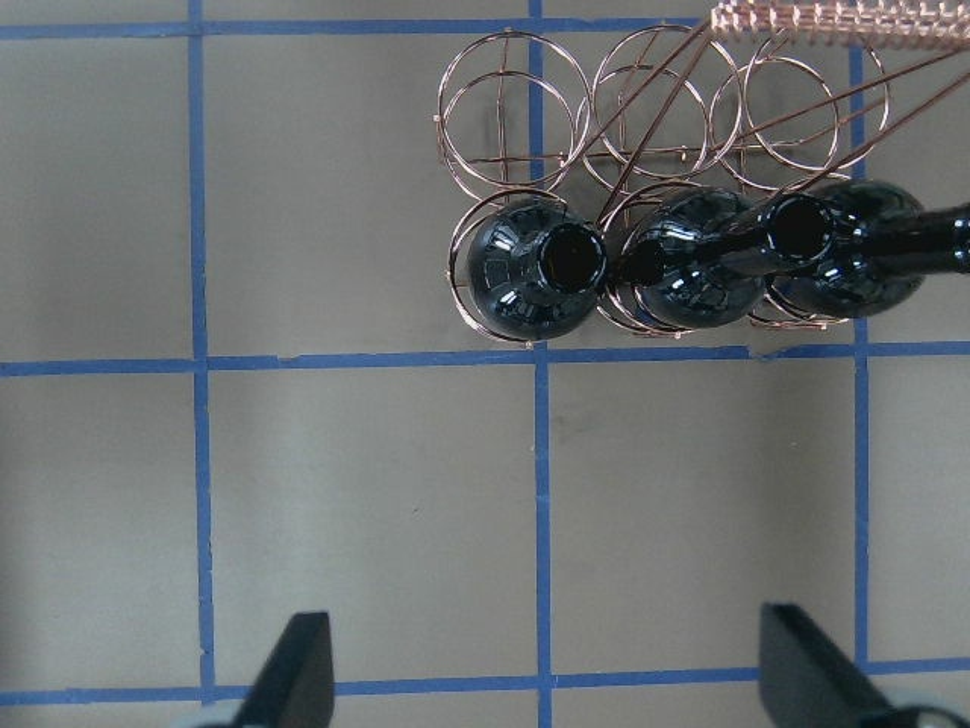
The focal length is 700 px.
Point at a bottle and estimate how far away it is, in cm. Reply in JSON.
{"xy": [890, 243], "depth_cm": 31.2}
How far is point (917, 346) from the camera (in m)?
0.517
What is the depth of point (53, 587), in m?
0.500
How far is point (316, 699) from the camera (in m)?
0.131
